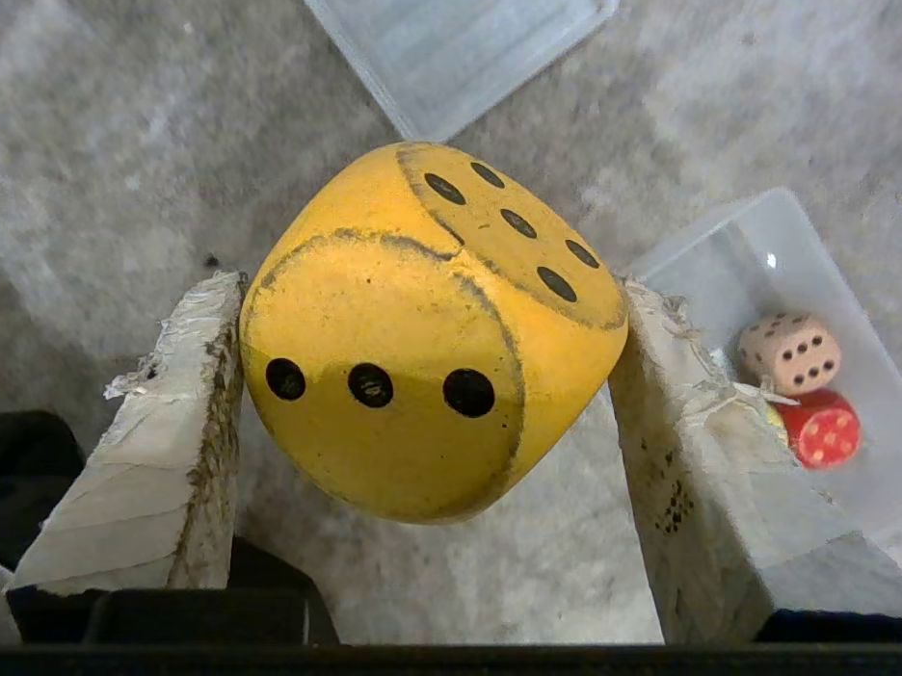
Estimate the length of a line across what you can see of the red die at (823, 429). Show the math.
Real size ~ 5.4 cm
Endpoints: (810, 394), (837, 465)
Apparent size = sqrt((837 - 810)**2 + (465 - 394)**2) = 76 px
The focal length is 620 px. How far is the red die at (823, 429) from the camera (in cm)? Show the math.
Distance from the camera = focal length * real size / apparent size = 620 * 5.4 / 76 = 44.1 cm
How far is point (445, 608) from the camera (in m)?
0.55
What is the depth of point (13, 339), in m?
0.53
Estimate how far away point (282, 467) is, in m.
0.53
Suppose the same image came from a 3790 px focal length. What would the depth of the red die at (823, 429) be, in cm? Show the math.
Distance from the camera = focal length * real size / apparent size = 3790 * 5.4 / 76 = 269.3 cm
